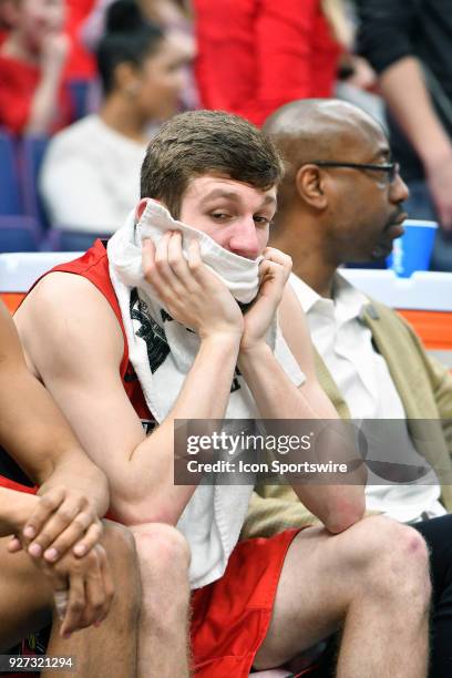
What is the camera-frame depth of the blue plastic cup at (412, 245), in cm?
787.5
